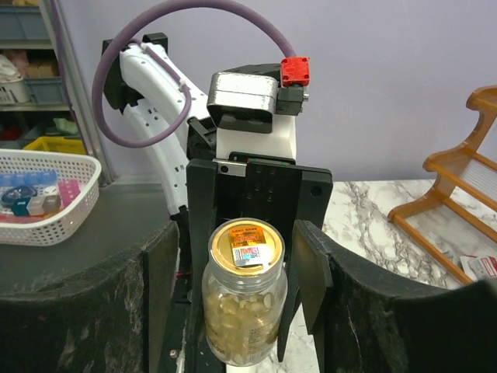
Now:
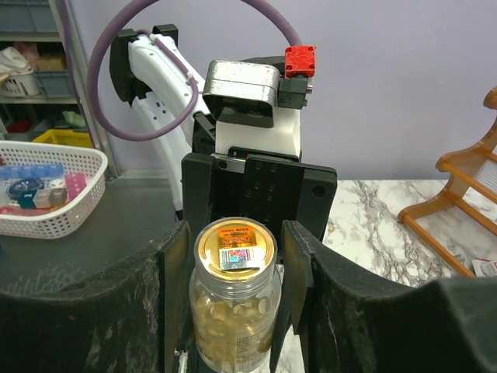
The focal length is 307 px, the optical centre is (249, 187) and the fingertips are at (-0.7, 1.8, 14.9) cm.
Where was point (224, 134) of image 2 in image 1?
[225, 140]
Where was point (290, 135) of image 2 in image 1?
[287, 140]
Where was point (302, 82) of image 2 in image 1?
[298, 91]
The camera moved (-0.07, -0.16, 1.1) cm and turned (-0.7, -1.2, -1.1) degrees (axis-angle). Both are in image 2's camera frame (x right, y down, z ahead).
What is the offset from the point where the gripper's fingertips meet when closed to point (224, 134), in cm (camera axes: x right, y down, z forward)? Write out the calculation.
Same point in image 1: (225, 140)
Lens distortion: small
Without the rotation = (225, 140) rotated by (0.7, 1.2, 1.1) degrees = (232, 136)
Disparity in x = 232 - 224 = 8 px, too small to triangulate
Estimated depth: about 21.5 cm
Right of the camera = (x - centre x) * depth / focal length = (224 - 249) * 21.5 / 307 = -1.8 cm
Down from the camera = (y - centre y) * depth / focal length = (134 - 187) * 21.5 / 307 = -3.7 cm
From the fingertips = (right, down, depth) - fingertips = (-1.8, -3.7, 21.5) - (-0.7, 1.8, 14.9) = (-1.1, -5.5, 6.6) cm
Would the fingertips close on that exact spot? no
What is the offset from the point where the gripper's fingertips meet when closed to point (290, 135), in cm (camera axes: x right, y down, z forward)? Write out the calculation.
Same point in image 1: (287, 140)
Lens distortion: small
Without the rotation = (287, 140) rotated by (0.7, 1.2, 1.1) degrees = (295, 137)
Disparity in x = 295 - 290 = 5 px, too small to triangulate
Estimated depth: about 20.5 cm
Right of the camera = (x - centre x) * depth / focal length = (290 - 249) * 20.5 / 307 = 2.7 cm
Down from the camera = (y - centre y) * depth / focal length = (135 - 187) * 20.5 / 307 = -3.5 cm
From the fingertips = (right, down, depth) - fingertips = (2.7, -3.5, 20.5) - (-0.7, 1.8, 14.9) = (3.4, -5.3, 5.6) cm
Would the fingertips close on that exact spot? no
